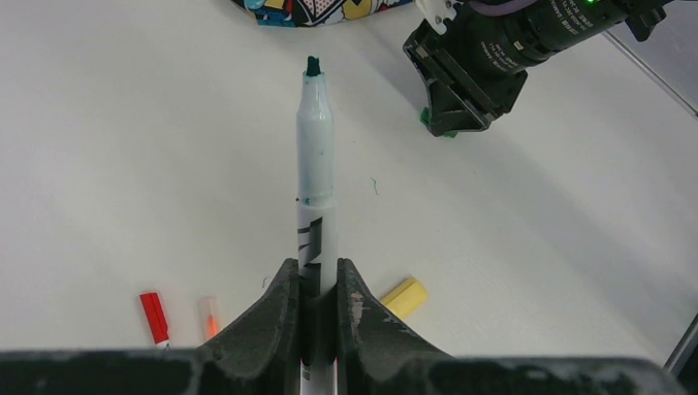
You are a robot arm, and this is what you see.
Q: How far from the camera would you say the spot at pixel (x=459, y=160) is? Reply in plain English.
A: The camera is 0.453 m from the spot at pixel (x=459, y=160).
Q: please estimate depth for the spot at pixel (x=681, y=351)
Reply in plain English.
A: The depth is 0.435 m.
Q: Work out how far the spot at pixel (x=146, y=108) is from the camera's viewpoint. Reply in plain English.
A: Maybe 0.399 m.
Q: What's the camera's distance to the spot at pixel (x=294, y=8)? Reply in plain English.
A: It's roughly 0.435 m from the lens.
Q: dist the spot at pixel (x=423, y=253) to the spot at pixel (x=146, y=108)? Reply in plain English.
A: Approximately 0.286 m.
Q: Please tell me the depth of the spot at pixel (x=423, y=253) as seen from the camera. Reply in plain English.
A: I'd say 0.410 m.
